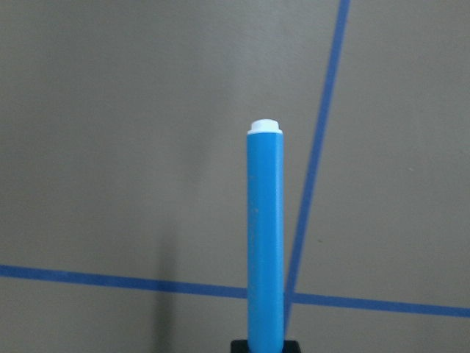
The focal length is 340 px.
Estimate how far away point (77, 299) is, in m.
0.299
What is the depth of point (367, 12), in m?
0.339
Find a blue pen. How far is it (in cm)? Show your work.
Position in the image: (265, 143)
Opposite edges: (247, 236), (283, 236)
Size in the image = 283 - 247 = 36 px
Physical size ≈ 1.5 cm
Distance = focal length * physical size / size in the image = 340 * 1.5 / 36 = 14.2 cm
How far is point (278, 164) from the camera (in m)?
0.141
